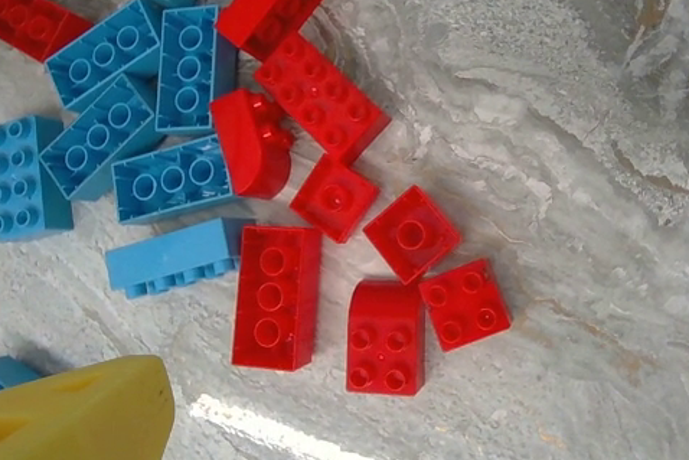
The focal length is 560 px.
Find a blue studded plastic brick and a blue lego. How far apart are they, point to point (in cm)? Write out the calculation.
Blue studded plastic brick: at (29, 205), depth ≈ 29.3 cm
Blue lego: at (195, 55), depth ≈ 28.1 cm
Gap in the image plane ≈ 12.0 cm
Depth gap = 29.3 - 28.1 = 1.2 cm
Distance = √(gap in the image plane² + depth gap²) = √(12.0² + 1.2²) = 12.1 cm
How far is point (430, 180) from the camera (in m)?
0.272
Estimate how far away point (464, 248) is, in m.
0.264
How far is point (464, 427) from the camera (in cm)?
25.3
